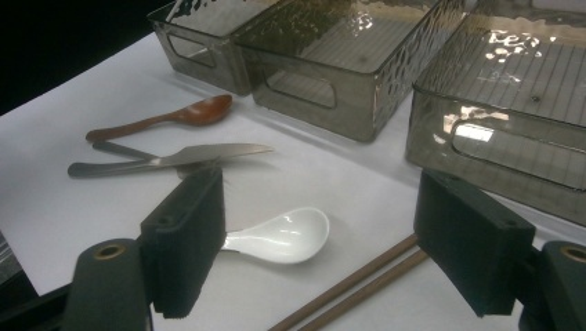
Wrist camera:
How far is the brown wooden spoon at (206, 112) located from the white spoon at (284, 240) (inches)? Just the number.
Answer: 6.9
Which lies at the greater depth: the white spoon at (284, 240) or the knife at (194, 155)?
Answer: knife
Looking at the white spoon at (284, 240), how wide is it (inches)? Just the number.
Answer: 1.4
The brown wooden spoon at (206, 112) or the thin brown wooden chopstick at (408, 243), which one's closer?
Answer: thin brown wooden chopstick
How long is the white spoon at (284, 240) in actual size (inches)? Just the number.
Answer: 2.6
